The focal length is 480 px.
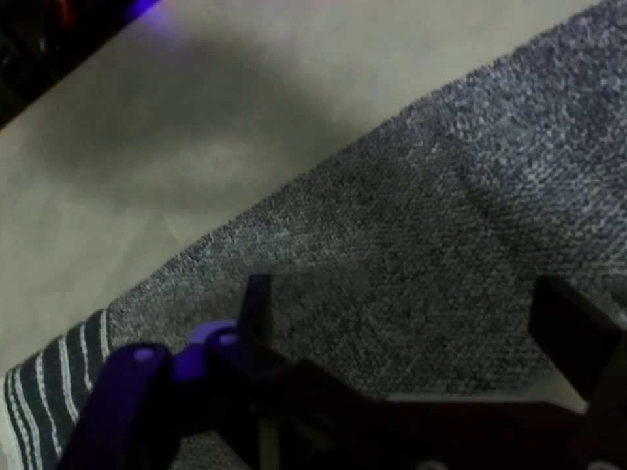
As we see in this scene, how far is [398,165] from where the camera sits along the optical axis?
254 millimetres

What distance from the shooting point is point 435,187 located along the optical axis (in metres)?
0.242

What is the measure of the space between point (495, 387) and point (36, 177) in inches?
15.25

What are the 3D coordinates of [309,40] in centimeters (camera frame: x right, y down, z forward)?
(-0.3, -13.3, 32.9)

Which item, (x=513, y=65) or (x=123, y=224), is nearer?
(x=513, y=65)

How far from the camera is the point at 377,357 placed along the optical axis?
0.229 m

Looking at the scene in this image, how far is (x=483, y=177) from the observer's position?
0.223 metres

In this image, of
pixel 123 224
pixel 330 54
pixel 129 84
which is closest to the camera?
pixel 330 54

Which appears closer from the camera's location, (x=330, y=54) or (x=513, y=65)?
(x=513, y=65)

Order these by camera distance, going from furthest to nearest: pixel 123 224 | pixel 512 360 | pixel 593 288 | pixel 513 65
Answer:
pixel 123 224 → pixel 513 65 → pixel 512 360 → pixel 593 288

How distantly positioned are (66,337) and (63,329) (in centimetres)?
5.8

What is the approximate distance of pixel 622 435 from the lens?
7.6 cm

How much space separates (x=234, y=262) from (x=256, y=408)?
0.183 metres

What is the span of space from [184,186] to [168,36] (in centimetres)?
14.2

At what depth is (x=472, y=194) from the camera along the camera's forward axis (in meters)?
0.229

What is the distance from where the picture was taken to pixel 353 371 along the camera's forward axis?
0.759ft

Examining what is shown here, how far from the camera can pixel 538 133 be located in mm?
213

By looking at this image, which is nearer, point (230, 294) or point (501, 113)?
point (501, 113)

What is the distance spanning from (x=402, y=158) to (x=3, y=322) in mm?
325

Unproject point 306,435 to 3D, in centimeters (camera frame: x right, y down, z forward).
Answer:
(-0.1, 3.6, 8.5)

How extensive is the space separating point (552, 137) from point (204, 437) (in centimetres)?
22.4

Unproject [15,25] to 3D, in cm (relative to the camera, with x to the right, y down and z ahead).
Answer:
(-31.0, -21.8, 50.2)

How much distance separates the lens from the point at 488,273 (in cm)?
21.9
